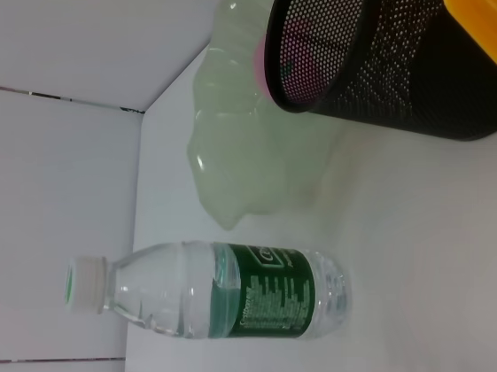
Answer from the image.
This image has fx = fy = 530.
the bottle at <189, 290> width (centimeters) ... 5.7
